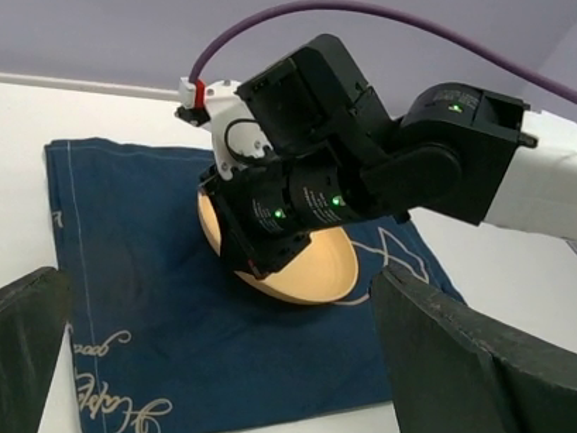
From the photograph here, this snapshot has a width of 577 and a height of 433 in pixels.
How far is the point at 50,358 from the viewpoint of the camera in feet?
0.435

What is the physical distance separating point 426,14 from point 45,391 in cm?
83.2

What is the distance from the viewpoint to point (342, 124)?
1.106 feet

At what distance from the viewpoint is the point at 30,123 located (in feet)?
2.034

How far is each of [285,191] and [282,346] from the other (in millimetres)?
201

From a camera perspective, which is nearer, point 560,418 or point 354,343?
point 560,418

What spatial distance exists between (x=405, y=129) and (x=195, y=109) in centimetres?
16.8

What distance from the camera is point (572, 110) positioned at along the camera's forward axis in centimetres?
95.9

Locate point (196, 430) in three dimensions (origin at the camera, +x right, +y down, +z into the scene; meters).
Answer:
(-0.074, 0.172, 0.439)

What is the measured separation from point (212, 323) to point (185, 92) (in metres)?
0.223

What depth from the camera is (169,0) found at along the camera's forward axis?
2.254ft

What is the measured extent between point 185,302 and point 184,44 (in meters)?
0.386

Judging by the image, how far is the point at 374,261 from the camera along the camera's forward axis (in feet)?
2.207

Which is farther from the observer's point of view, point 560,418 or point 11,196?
point 11,196

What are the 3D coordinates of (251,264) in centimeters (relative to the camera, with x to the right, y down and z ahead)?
(-3.0, 3.8, 43.7)

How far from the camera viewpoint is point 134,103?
2.372ft

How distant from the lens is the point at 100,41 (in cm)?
69.5

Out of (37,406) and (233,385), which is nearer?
(37,406)

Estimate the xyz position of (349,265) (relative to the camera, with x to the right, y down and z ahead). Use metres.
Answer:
(0.066, 0.055, 0.621)

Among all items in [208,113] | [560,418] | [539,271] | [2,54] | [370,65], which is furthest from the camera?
[370,65]

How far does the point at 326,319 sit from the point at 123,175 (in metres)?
0.274

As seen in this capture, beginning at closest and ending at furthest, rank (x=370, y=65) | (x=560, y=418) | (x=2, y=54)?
(x=560, y=418) < (x=2, y=54) < (x=370, y=65)

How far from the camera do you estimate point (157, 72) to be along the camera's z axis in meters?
0.757
